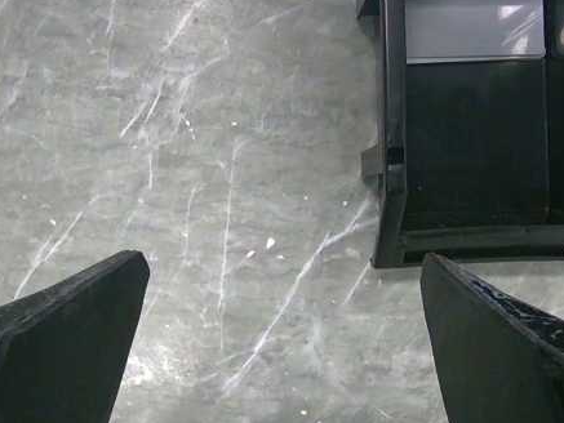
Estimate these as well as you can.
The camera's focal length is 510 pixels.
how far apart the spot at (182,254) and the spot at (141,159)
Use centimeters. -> Best guess: 6.0 centimeters.
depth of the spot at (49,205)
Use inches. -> About 11.7 inches.
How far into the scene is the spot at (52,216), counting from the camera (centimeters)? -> It's 29.8 centimeters away.
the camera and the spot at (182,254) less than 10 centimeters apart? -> No
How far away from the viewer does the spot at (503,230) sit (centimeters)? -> Roughly 24.9 centimeters from the viewpoint.
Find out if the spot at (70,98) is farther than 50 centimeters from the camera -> No
